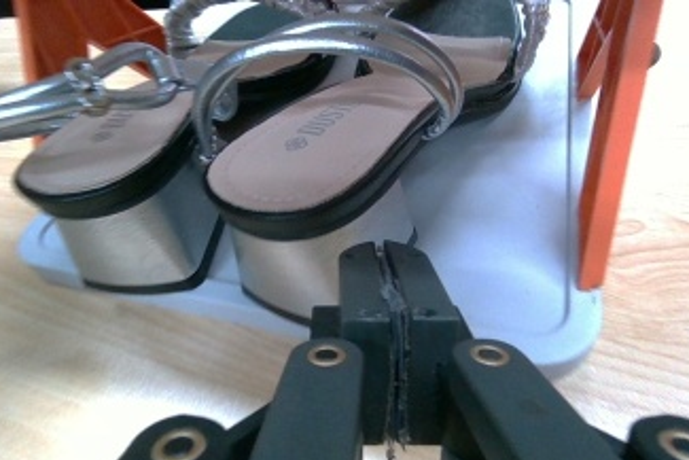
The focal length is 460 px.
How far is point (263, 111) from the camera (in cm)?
24.3
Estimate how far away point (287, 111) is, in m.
0.151
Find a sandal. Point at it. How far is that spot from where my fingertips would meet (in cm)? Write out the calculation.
Where the fingertips would meet: at (376, 280), depth ≈ 11.2 cm
Sandal: at (302, 177), depth ≈ 12.5 cm
Forward = object depth - fingertip depth = 12.5 - 11.2 = 1.3 cm
Right of the fingertips ≈ -1.9 cm
Down from the fingertips ≈ -2.7 cm
Straight-line distance = √(forward² + right² + down²) = √(1.3² + (-1.9)² + (-2.7)²) = 3.5 cm
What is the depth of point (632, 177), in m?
0.190
